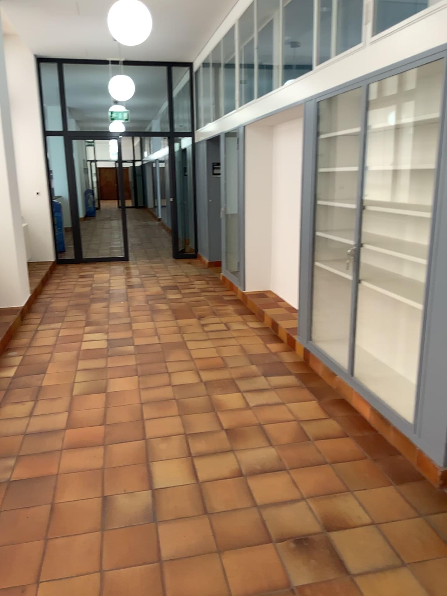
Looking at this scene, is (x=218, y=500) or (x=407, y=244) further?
(x=407, y=244)

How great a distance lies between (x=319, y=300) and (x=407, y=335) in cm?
119

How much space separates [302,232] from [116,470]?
2.35m

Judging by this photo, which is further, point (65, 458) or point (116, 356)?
point (116, 356)

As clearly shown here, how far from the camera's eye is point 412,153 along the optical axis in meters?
3.21

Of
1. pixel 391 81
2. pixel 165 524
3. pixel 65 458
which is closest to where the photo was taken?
pixel 165 524

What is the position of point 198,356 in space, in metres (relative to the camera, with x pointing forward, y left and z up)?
(4.43, 0.22, -0.58)

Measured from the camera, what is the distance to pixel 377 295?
3674 millimetres

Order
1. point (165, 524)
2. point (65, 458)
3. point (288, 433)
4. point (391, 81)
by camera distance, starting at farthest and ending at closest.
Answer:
point (391, 81), point (288, 433), point (65, 458), point (165, 524)

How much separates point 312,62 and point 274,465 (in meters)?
3.07

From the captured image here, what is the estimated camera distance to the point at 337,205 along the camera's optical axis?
3988 millimetres

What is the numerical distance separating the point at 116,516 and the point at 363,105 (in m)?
2.91

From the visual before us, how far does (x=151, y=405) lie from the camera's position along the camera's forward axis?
3494 mm

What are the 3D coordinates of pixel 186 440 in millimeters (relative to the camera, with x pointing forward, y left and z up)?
(3045, 224, -917)

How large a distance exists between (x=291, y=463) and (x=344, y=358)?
151cm

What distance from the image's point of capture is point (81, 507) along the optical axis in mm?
2422

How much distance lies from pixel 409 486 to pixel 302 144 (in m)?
2.63

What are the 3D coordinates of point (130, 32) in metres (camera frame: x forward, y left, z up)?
(4.20, 0.78, 2.20)

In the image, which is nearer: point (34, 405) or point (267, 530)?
point (267, 530)

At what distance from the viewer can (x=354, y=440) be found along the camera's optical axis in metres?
3.03

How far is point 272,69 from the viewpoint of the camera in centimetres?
470

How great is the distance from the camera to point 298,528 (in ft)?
7.45

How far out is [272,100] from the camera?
179 inches
